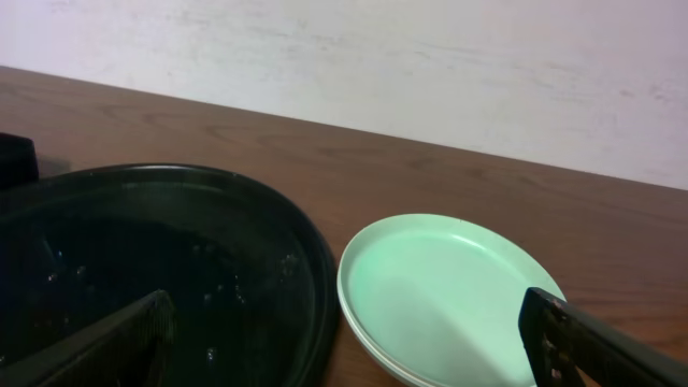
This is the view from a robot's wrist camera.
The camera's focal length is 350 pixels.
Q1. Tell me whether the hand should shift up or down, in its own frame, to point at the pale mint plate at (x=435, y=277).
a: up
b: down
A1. b

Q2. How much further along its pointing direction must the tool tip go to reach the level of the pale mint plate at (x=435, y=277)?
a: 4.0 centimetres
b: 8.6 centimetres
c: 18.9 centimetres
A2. c

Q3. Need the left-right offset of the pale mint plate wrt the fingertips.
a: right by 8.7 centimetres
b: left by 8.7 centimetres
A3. a

